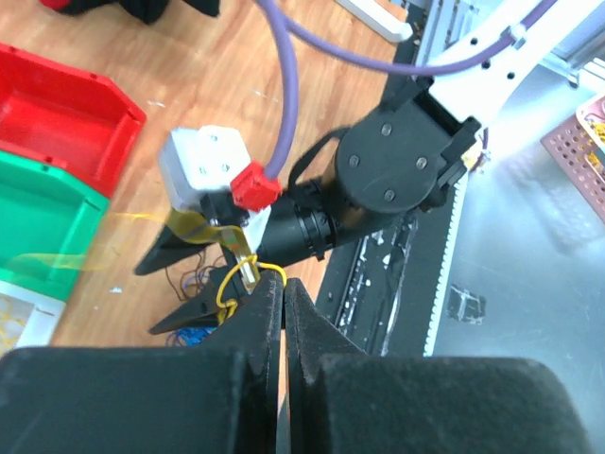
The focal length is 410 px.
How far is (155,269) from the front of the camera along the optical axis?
338 millimetres

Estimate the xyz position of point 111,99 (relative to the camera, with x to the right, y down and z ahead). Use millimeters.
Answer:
(-225, -149, 469)

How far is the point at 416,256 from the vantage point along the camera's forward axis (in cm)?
57.2

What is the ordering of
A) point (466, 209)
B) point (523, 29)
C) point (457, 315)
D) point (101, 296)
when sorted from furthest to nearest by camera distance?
point (466, 209)
point (457, 315)
point (101, 296)
point (523, 29)

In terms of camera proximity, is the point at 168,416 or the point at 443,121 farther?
the point at 443,121

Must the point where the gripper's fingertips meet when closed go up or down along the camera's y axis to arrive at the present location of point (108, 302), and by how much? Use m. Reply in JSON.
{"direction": "down", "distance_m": 0.065}

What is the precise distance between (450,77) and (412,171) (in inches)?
3.92

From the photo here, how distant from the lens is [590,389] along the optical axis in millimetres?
579

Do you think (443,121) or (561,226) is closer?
(443,121)

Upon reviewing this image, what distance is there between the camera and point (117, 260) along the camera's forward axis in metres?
0.467

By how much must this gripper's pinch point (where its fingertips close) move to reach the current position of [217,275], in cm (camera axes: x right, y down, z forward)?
(-4.5, 1.0, 10.0)

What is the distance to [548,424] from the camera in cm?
3.2

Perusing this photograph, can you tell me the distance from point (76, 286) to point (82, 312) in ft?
0.103

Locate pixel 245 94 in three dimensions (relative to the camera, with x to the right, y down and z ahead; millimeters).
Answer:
(-83, -191, 585)

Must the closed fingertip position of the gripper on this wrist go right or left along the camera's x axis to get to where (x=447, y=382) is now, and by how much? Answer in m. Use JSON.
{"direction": "right", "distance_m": 0.019}

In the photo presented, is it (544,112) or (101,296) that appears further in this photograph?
(544,112)

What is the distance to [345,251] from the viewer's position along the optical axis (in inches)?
21.75

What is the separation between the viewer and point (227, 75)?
0.587m

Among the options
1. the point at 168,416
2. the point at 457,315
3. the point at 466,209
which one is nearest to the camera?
the point at 168,416

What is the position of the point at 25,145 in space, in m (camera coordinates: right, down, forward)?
(-0.336, -0.099, 0.476)

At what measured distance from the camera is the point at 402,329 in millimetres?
532

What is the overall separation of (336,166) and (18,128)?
1.490 ft

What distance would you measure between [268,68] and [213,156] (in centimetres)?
44.5

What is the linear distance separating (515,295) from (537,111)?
0.347 metres

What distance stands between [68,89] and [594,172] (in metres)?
0.755

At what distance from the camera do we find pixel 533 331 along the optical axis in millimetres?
584

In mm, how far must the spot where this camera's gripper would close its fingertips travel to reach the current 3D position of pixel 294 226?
139
